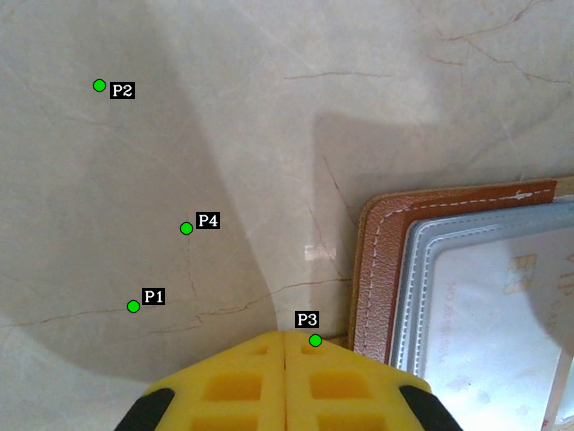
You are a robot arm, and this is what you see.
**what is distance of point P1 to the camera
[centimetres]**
7.9 centimeters

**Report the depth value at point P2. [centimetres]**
6.2 centimeters

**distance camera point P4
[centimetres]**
7.6 centimeters

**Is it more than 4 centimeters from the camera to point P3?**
Yep

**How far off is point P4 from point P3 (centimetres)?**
3.9 centimeters

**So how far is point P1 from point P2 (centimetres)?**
4.7 centimeters

